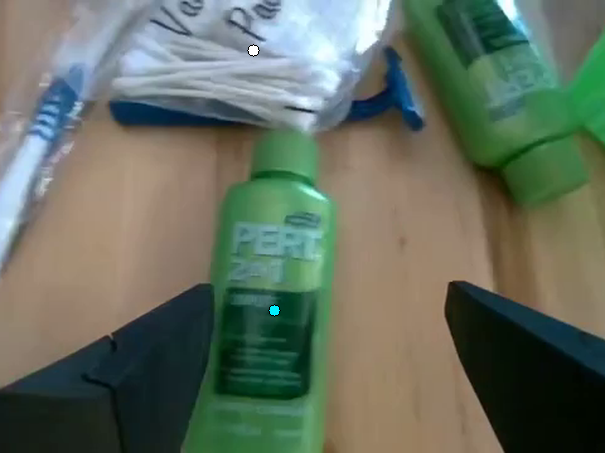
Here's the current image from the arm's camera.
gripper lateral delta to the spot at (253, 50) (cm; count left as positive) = 3
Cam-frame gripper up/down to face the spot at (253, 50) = up
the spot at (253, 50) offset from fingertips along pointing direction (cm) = 6
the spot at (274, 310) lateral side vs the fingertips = left
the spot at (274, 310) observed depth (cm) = 11
